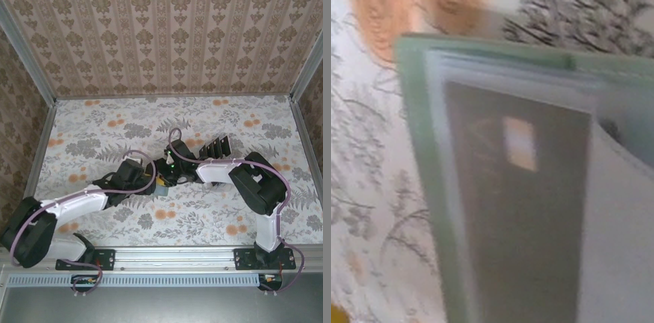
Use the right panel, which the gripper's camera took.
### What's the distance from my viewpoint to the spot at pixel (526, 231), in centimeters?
Roughly 13.6 cm.

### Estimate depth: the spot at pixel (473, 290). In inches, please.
6.5 in.

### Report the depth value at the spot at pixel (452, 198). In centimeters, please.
It's roughly 15.7 cm from the lens.

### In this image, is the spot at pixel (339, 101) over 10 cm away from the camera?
yes

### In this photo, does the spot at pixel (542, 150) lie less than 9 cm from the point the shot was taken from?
no

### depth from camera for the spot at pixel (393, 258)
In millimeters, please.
I'd say 235 mm.

